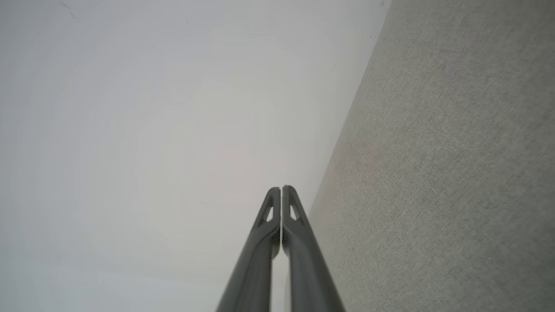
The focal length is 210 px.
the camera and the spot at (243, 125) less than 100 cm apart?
Yes
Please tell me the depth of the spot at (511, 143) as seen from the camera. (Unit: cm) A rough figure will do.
About 12 cm
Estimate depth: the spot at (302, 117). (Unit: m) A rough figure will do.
About 0.58 m
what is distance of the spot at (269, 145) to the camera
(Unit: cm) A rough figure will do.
About 59 cm
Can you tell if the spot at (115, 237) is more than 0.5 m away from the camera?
Yes
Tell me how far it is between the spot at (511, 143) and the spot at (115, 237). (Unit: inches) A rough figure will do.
About 37 in
